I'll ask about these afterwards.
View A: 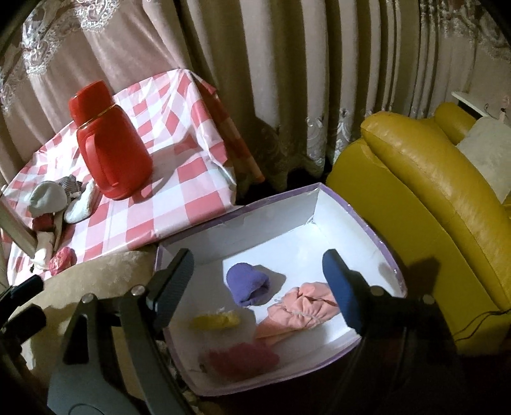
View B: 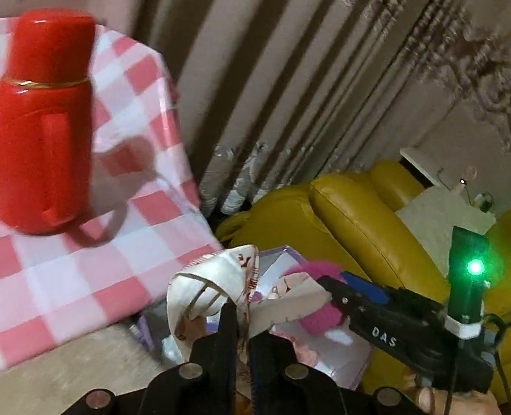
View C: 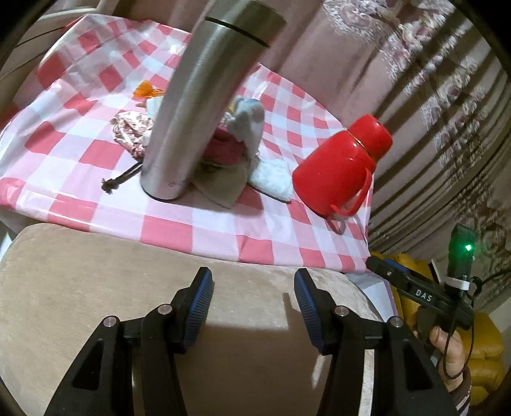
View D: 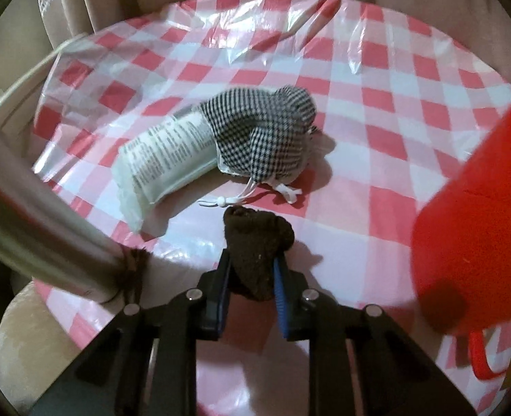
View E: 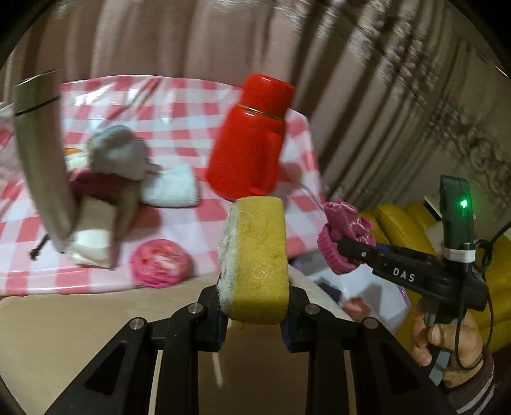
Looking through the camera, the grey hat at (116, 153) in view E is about 20.7 cm away.
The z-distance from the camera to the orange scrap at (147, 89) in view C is 27.9 cm.
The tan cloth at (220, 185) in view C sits 26.7 cm from the camera.
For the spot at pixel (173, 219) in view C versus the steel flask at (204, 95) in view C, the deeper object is the spot at pixel (173, 219) in view C.
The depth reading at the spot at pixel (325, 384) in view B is 6.9 cm.
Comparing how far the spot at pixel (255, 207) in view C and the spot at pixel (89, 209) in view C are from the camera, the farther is the spot at pixel (255, 207) in view C.
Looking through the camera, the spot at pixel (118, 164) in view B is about 43.2 cm away.
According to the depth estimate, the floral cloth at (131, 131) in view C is 21.6 cm from the camera.
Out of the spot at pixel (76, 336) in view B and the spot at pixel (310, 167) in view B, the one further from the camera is the spot at pixel (310, 167) in view B.
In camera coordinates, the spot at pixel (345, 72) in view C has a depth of 50.1 cm.
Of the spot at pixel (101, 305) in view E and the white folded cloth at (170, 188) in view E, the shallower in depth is the spot at pixel (101, 305) in view E.
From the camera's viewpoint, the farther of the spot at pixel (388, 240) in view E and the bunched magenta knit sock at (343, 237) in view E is the spot at pixel (388, 240) in view E.
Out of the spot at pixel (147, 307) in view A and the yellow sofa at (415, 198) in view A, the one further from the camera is the yellow sofa at (415, 198) in view A.
